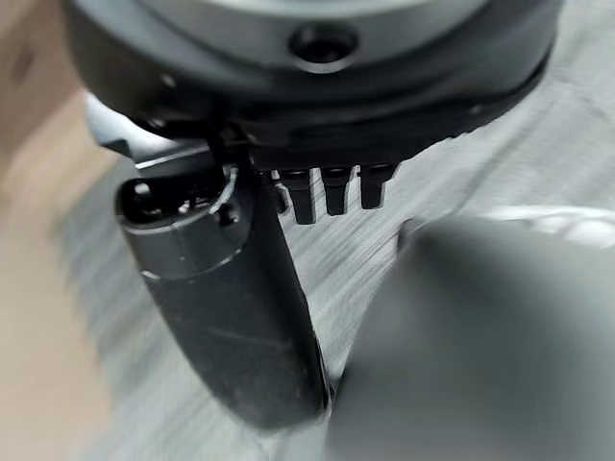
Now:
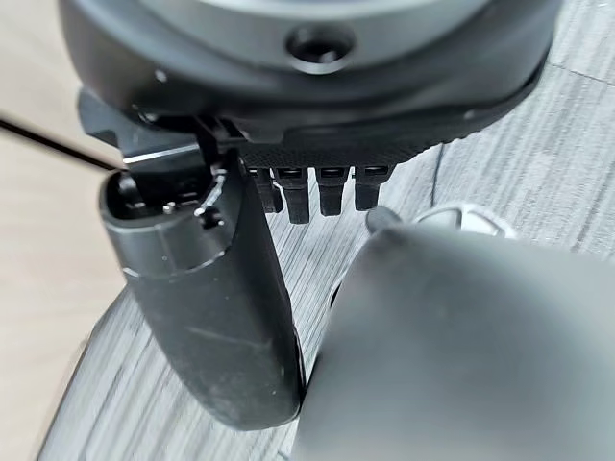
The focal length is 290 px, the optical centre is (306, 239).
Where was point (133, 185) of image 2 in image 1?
on the gripper
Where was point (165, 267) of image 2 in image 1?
moved
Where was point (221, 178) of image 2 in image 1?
moved
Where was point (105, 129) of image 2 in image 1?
on the gripper
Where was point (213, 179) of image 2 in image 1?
moved
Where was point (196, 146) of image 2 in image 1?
moved
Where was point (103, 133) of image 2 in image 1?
on the gripper
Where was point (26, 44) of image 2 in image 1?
out of view
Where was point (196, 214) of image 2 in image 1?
moved
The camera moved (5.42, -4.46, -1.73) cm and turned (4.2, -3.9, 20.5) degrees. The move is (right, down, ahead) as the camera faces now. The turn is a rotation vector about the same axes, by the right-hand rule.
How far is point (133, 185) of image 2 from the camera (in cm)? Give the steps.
Same point in image 1: it moves with the camera, so can't triangulate
Depth ≈ 6.9 cm
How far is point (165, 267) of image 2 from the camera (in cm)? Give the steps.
Same point in image 1: it moved, so can't triangulate
Depth ≈ 6.2 cm
